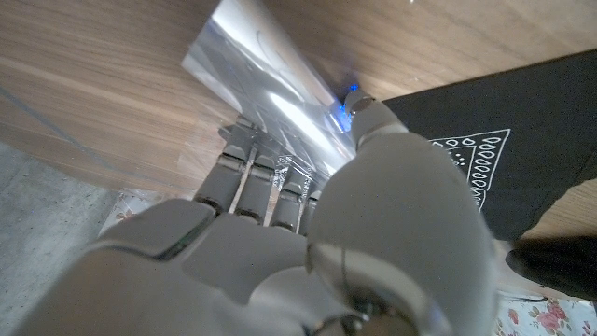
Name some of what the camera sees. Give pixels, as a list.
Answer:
- foil-like roll [270,89]

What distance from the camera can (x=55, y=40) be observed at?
10.3cm
